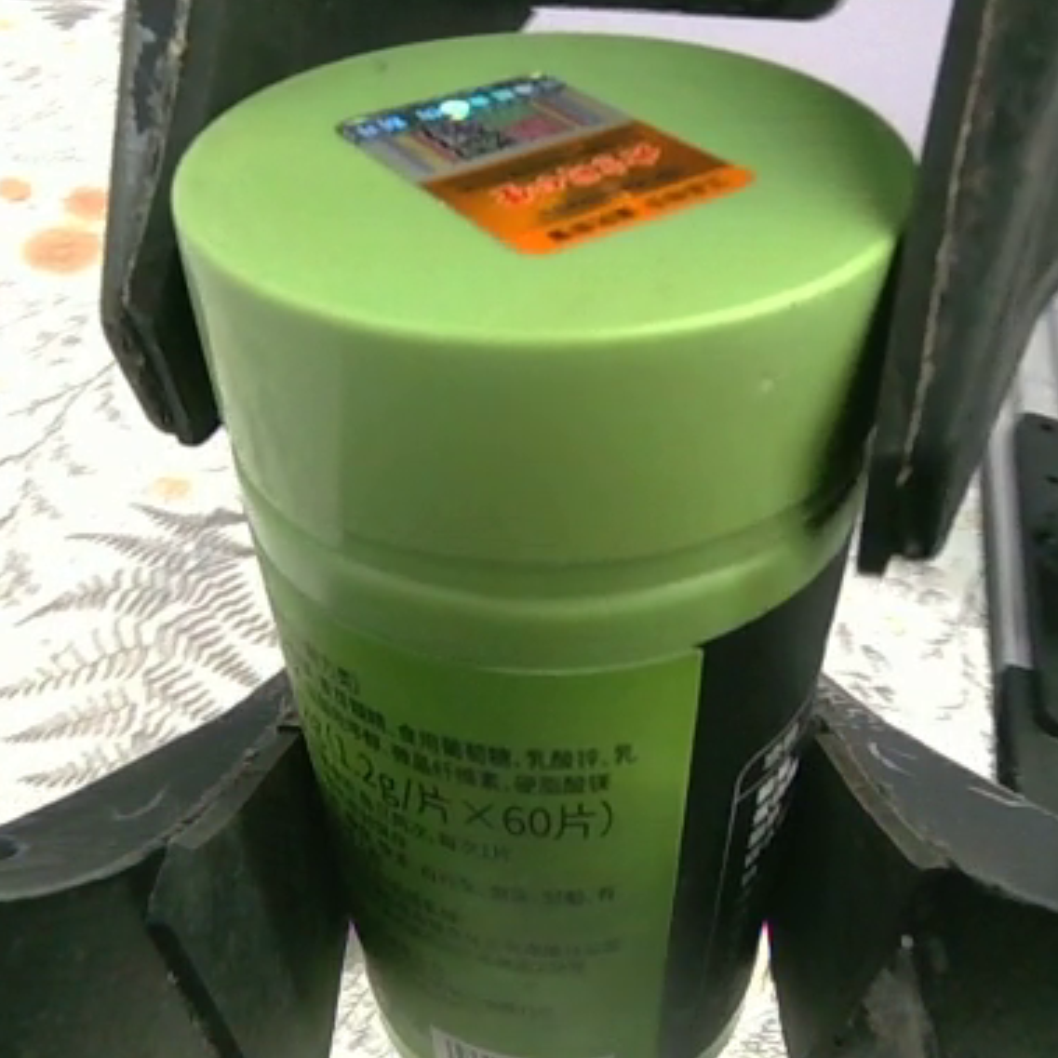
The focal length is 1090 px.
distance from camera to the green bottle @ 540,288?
Approximately 2.4 inches.
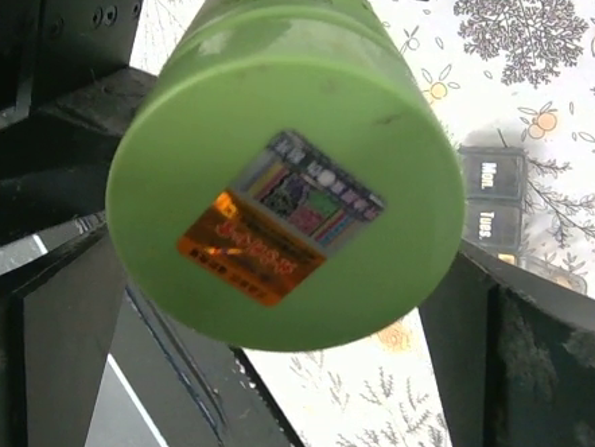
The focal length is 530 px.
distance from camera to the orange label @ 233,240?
Approximately 2.9 inches.
